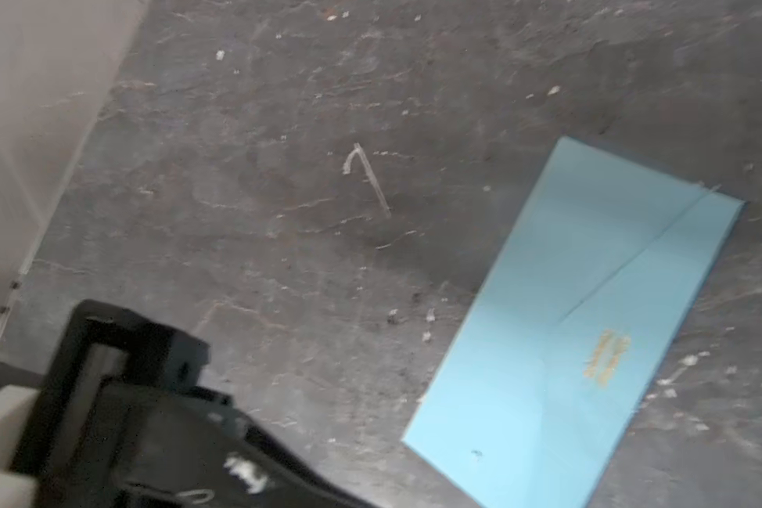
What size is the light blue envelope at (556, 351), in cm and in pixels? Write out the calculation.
True size: about 22.0 cm
Edges: (478, 501), (652, 170)
Size in pixels = sqrt((652 - 478)^2 + (501 - 170)^2) = 374 px
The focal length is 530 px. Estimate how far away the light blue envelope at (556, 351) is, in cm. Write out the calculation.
Depth = focal length * true size / size in pixels = 530 * 22.0 / 374 = 31.2 cm
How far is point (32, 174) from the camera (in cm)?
64.8
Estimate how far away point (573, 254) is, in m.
0.334
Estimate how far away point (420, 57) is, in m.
0.425
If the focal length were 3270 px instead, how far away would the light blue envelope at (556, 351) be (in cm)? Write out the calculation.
Depth = focal length * true size / size in pixels = 3270 * 22.0 / 374 = 192.4 cm
